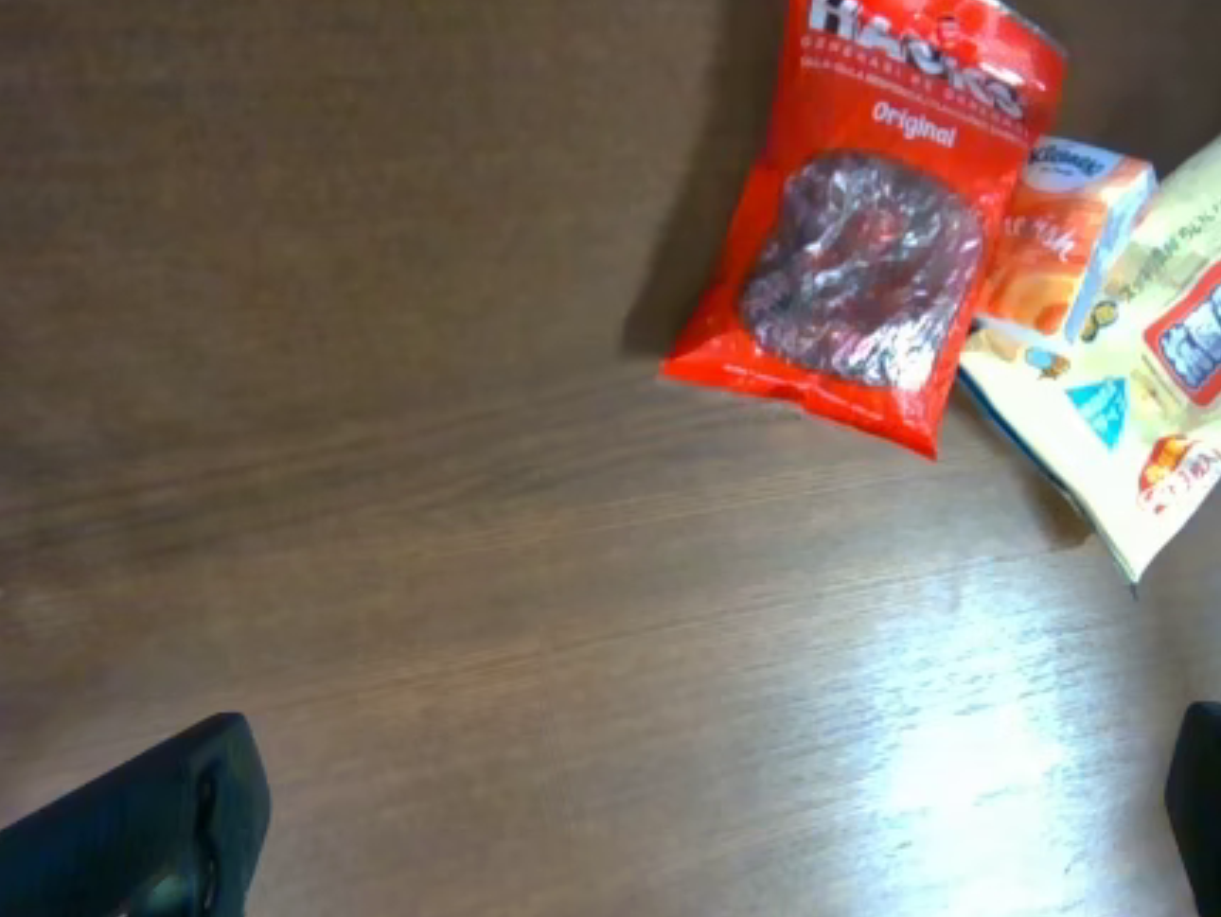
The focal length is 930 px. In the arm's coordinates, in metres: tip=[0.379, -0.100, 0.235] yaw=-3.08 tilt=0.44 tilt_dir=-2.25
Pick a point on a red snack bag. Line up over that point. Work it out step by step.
Red snack bag: at (921, 75)
Spot straight below the gripper: (512, 435)
Offset right in the picture: about 0.135 m
Offset up in the picture: about 0.125 m
Picture right, in the arm's axes = (cos(yaw), sin(yaw)) = (cos(-3.08), sin(-3.08)) = (-0.998, -0.062)
Picture up, in the arm's axes = (-sin(yaw), cos(yaw)) = (0.062, -0.998)
Move = offset right * picture right + offset up * picture up = 0.135 * (-0.998, -0.062) + 0.125 * (0.062, -0.998) = (-0.127, -0.133) m
Goal = tip + move = (0.379, -0.100) + (-0.127, -0.133) = (0.252, -0.233) m
Distance to move = sqrt((-0.127)^2 + (-0.133)^2) = 0.184 m
Already lined up (within 0.02 m)? 0.184 >= 0.02, so no
